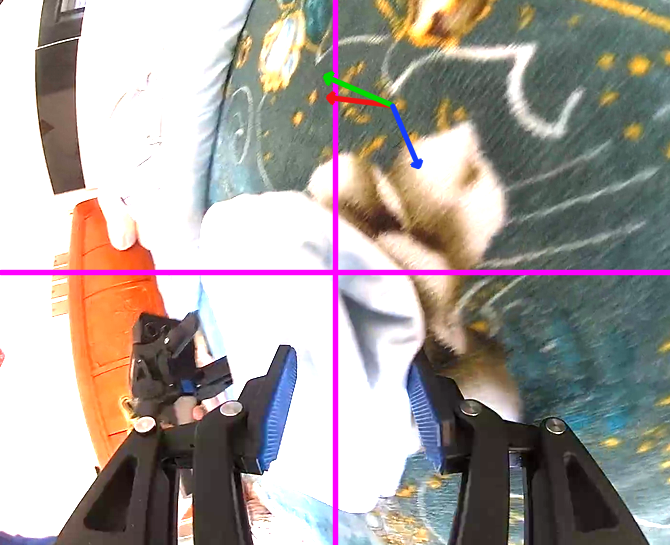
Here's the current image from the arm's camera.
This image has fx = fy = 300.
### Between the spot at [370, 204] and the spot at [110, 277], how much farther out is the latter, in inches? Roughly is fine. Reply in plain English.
Compared with the spot at [370, 204], the spot at [110, 277] is farther from the lens by 40in.

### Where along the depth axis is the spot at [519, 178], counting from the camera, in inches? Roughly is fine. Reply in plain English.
In this image, the depth of the spot at [519, 178] is roughly 3in.

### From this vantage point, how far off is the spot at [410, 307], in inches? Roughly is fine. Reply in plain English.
Measured from the camera, the spot at [410, 307] is 4in away.

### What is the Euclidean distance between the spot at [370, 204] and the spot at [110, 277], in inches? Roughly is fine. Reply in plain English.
Between the spot at [370, 204] and the spot at [110, 277], the distance is 60in.

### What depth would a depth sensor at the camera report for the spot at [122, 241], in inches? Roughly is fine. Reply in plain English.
The z-distance from the camera to the spot at [122, 241] is 46in.

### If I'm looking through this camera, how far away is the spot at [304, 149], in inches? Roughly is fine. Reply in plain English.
The camera depth at the spot at [304, 149] is 7in.

